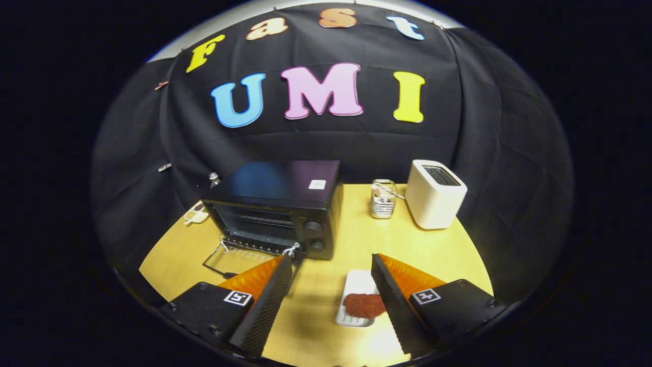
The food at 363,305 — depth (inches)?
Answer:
~8.5 inches
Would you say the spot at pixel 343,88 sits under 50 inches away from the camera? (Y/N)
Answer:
Y
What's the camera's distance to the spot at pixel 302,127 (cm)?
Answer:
~71.3 centimeters
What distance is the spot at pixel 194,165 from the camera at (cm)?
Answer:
~77.0 centimeters
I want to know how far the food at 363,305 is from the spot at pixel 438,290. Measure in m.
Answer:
~0.225 meters
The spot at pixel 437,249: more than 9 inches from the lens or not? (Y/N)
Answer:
Y
